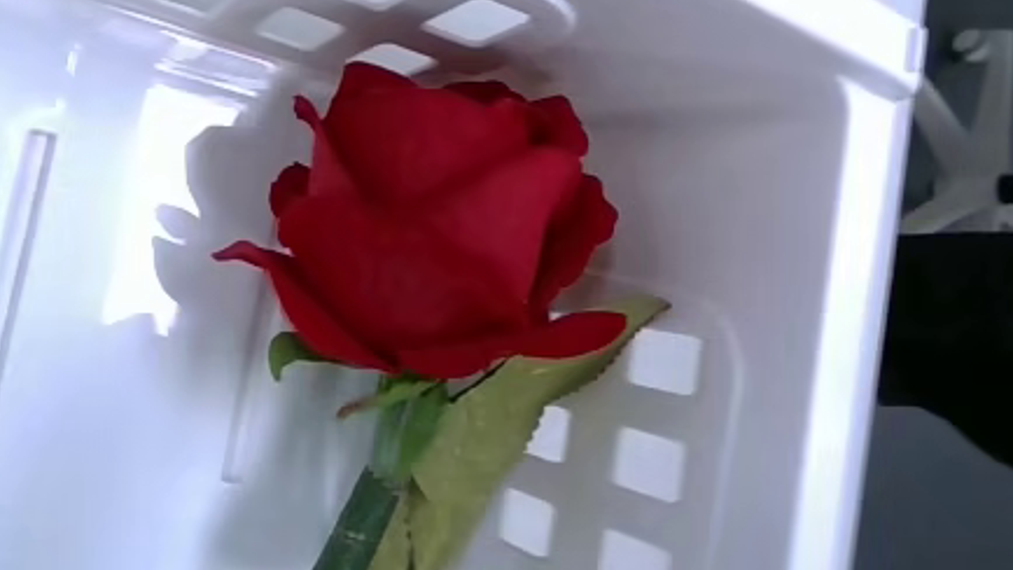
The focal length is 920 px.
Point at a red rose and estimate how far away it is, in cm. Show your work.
Pixel: (460, 230)
Edge pixels: (408, 373), (448, 86)
Apparent span = √((448 − 408)² + (373 − 86)²) = 290 px
Actual span ≈ 6.2 cm
Depth = focal length × actual span / apparent span = 920 × 6.2 / 290 = 19.7 cm
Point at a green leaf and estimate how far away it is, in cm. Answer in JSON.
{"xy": [281, 365], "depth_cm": 21.8}
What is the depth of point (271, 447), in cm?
23.1
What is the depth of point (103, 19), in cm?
20.8
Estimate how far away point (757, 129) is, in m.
0.207
